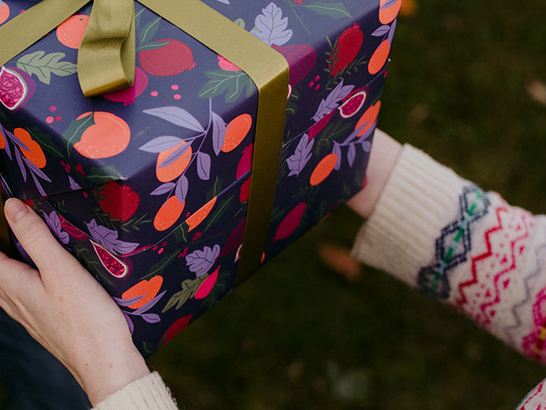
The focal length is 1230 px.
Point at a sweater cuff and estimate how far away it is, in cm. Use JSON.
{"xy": [409, 216], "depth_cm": 102.1}
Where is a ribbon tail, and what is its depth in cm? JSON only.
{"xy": [109, 39], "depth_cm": 82.6}
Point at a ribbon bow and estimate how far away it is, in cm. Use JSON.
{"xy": [114, 14], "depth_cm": 83.7}
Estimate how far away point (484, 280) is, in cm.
97.5
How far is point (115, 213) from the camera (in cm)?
82.2
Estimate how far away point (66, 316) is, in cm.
89.1
